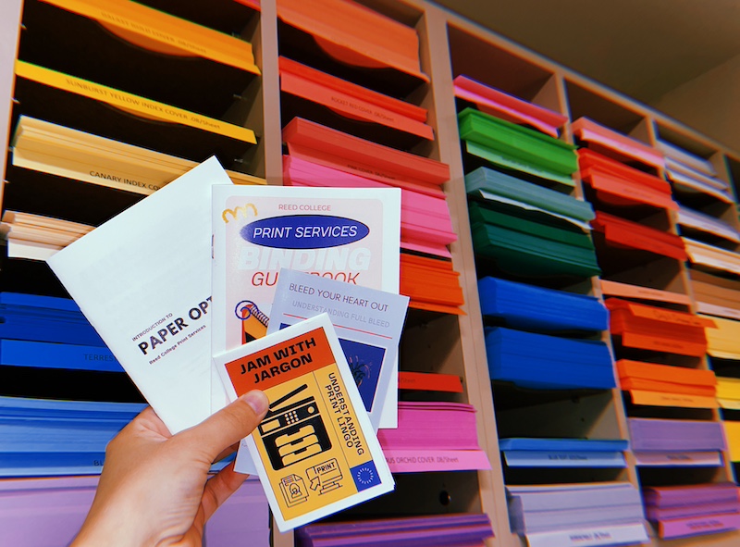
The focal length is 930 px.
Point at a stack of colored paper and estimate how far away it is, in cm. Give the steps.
Location: (75, 179)
Edge pixels: (8, 169), (264, 180)
Apparent span = sqrt((264 - 8)**2 + (180 - 169)**2) = 256 px
Physical span ~ 28.0 cm
Depth = focal length * physical span / apparent span = 930 * 28.0 / 256 = 101.7 cm
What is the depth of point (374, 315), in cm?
88.2
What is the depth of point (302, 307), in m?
0.860
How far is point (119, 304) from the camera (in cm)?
87.3
